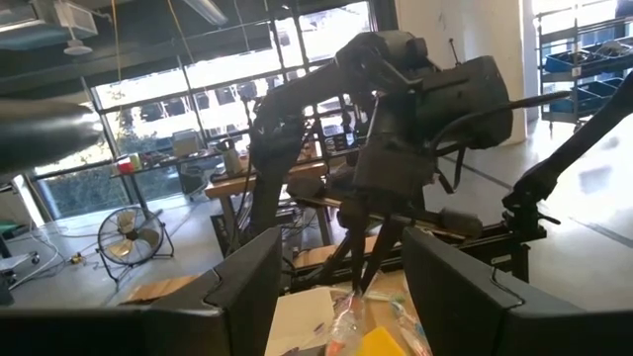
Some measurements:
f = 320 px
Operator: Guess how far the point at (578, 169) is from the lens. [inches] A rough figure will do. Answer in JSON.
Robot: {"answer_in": 133}
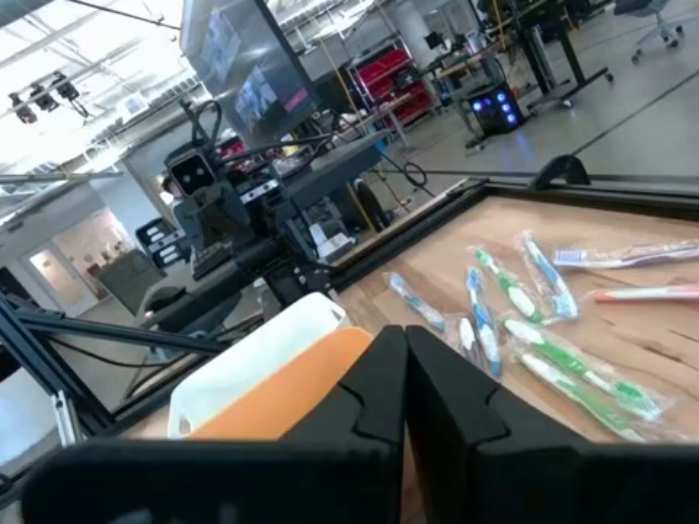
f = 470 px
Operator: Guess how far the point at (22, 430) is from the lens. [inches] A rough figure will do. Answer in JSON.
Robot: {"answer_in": 135}
